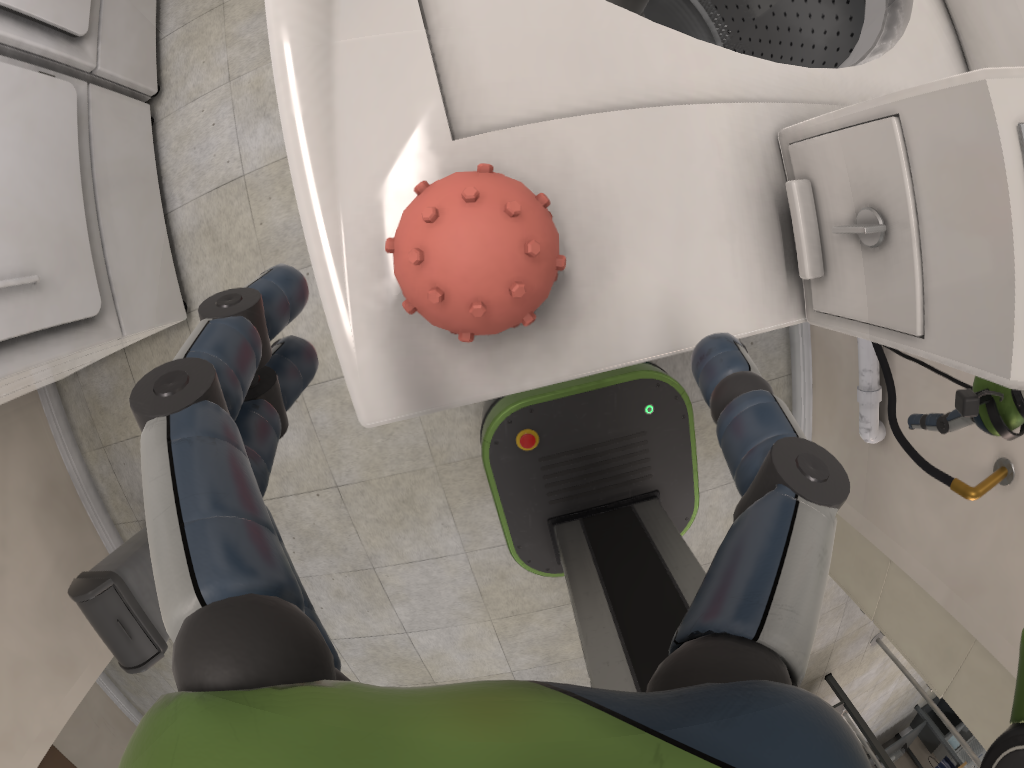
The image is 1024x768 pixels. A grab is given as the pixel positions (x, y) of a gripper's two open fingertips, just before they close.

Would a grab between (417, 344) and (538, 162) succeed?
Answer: Yes

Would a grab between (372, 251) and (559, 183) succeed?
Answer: Yes

